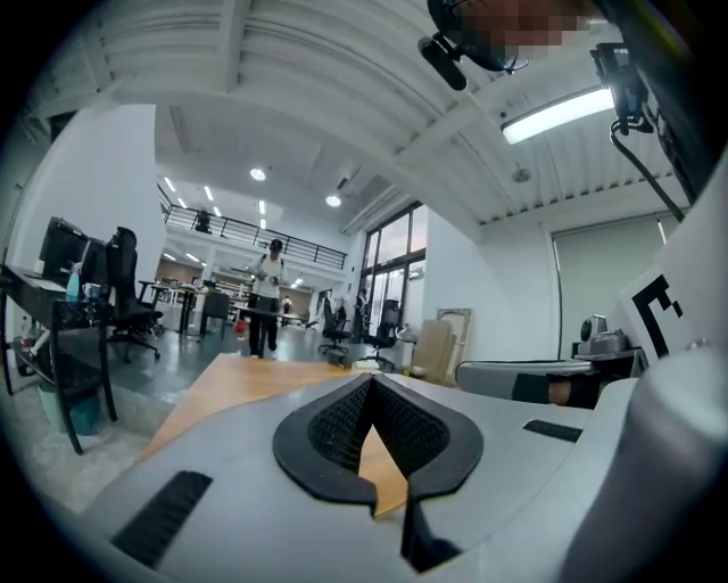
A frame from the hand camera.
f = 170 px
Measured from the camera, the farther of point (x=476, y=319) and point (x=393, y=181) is point (x=476, y=319).
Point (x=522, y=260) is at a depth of 205 cm.
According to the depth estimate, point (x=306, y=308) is 779 cm from the camera.
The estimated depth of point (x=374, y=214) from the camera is 599 cm.
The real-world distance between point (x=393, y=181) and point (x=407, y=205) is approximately 375 cm.
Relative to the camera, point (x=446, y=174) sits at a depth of 178 cm.
